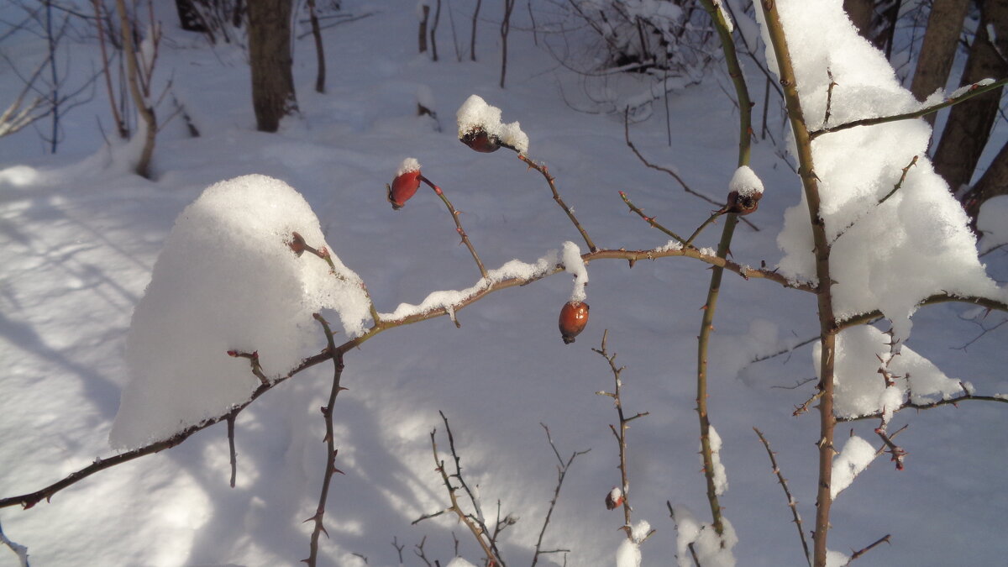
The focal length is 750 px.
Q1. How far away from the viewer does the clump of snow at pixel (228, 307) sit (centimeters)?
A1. 30.4 cm

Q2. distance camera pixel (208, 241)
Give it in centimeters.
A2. 31.2 cm

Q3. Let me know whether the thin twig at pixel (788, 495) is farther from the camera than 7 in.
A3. yes

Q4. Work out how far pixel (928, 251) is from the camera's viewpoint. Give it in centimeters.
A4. 33.2 cm

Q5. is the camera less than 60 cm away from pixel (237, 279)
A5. yes

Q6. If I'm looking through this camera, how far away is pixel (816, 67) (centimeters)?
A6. 33.6 cm

